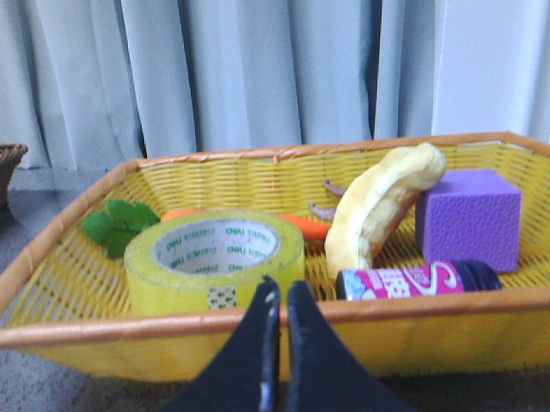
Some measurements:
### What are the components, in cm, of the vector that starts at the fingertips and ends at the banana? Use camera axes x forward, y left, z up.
[19.6, -7.0, 2.5]

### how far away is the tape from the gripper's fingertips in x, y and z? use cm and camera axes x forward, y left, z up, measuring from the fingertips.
[19.5, 5.7, -1.6]

